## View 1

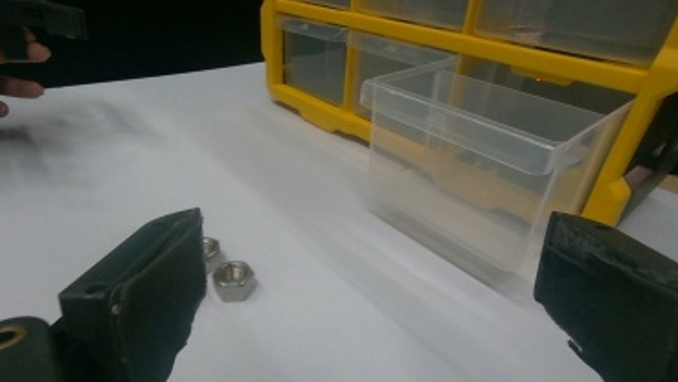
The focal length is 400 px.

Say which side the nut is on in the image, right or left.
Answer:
left
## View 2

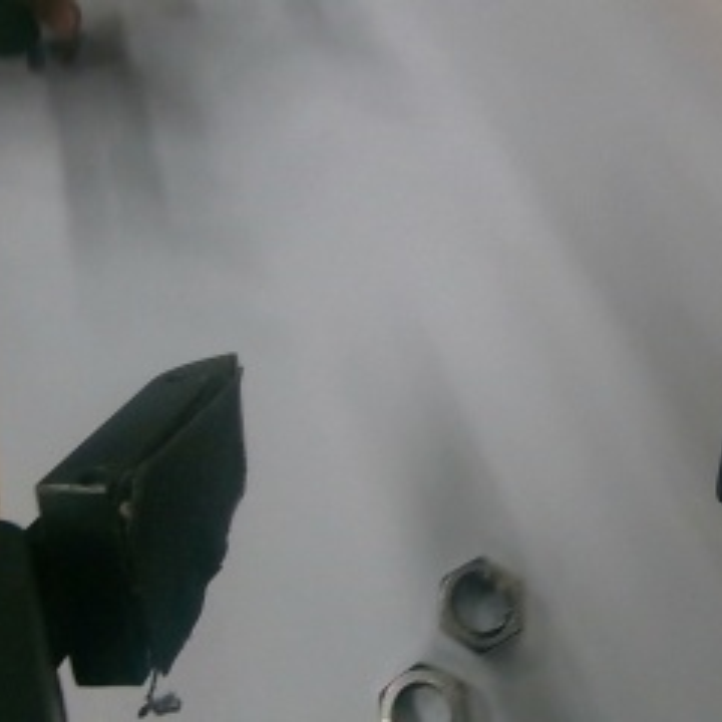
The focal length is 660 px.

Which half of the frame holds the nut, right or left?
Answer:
right
